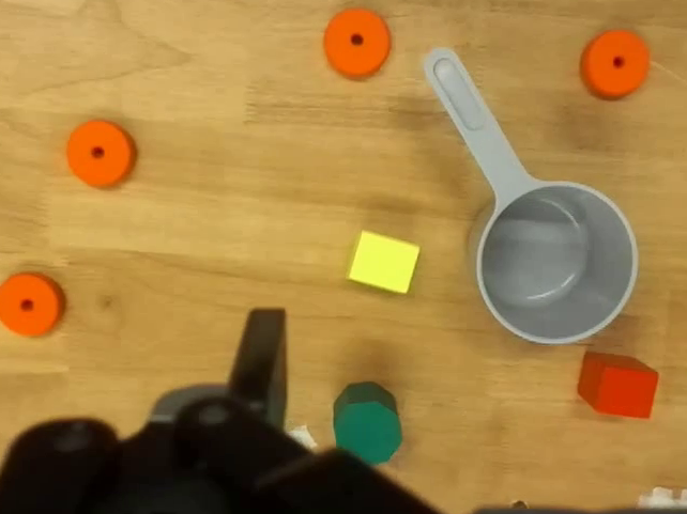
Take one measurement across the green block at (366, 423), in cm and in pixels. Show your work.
Real size ≈ 3.7 cm
Edges: (334, 423), (400, 423)
Size in pixels = 400 - 334 = 66 px
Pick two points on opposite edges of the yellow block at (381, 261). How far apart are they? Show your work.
Real size ≈ 3.5 cm
Edges: (353, 254), (413, 270)
Size in pixels = √((413 - 353)² + (270 - 254)²) = 62 px
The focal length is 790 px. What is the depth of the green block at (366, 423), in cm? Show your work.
Depth = focal length × real size / size in pixels = 790 × 3.7 / 66 = 44.3 cm
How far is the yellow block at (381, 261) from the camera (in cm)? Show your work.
Depth = focal length × real size / size in pixels = 790 × 3.5 / 62 = 44.6 cm
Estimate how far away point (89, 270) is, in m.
0.46
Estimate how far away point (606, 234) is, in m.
0.43
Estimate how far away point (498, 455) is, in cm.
48.6
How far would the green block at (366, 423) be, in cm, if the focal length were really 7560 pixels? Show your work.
Depth = focal length × real size / size in pixels = 7560 × 3.7 / 66 = 423.8 cm
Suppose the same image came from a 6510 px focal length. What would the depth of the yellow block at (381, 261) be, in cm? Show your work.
Depth = focal length × real size / size in pixels = 6510 × 3.5 / 62 = 367.5 cm
